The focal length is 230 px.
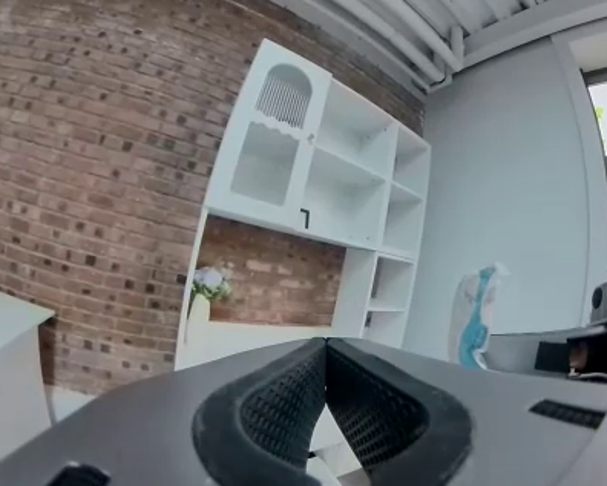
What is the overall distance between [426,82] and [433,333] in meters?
1.649

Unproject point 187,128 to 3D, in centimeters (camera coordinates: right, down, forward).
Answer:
(-48.2, -46.1, 83.7)

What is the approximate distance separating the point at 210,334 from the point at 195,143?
2.514ft

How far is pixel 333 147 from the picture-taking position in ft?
3.509

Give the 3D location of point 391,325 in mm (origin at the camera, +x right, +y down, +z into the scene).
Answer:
(440, 427, 1099)

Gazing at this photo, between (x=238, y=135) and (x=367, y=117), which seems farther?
(x=367, y=117)

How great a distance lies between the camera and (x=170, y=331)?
34.29 inches

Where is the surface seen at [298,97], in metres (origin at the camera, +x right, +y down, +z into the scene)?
(-0.026, -0.507, 0.719)

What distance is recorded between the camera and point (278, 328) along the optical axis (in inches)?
39.50

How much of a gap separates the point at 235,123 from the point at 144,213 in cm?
50.2

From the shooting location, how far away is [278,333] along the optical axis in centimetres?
99.6

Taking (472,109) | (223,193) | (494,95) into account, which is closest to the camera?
(223,193)

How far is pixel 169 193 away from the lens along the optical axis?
837 mm

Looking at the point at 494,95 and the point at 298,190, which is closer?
the point at 298,190

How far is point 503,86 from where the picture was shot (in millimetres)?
920

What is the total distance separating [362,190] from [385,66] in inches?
40.31

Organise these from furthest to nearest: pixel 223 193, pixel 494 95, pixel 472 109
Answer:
pixel 472 109 → pixel 494 95 → pixel 223 193

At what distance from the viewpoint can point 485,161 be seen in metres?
1.044

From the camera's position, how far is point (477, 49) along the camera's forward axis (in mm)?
942

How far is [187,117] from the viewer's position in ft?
2.729

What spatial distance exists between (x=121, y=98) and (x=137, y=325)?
2.954ft

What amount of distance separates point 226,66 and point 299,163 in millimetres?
652

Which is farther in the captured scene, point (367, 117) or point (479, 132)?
point (479, 132)
